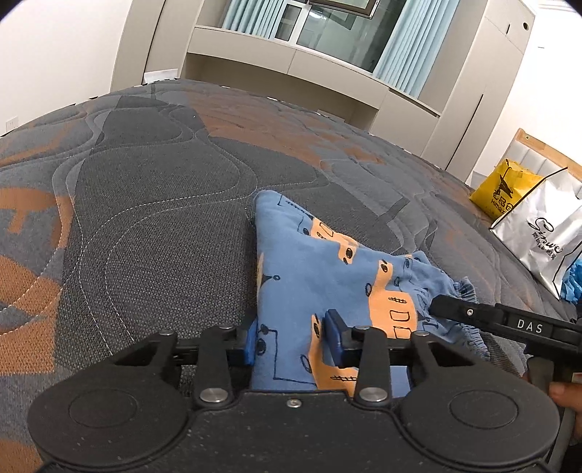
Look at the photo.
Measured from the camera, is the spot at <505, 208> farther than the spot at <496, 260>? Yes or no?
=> Yes.
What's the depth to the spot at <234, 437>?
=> 0.047 meters.
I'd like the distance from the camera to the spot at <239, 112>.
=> 0.676 meters.
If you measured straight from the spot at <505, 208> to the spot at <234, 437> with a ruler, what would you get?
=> 1.081 meters.
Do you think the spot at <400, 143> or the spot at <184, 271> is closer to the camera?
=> The spot at <184, 271>.
